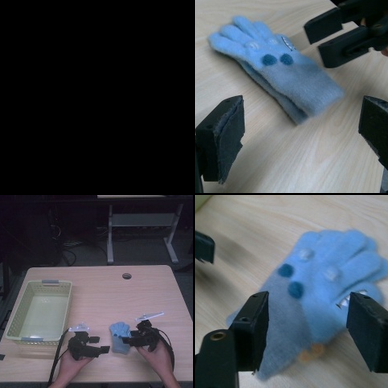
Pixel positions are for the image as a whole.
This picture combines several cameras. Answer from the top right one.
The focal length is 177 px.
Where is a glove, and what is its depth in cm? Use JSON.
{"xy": [277, 71], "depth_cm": 15.5}
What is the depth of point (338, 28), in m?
0.189
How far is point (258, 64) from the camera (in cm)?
15.3
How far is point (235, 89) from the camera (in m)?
0.155
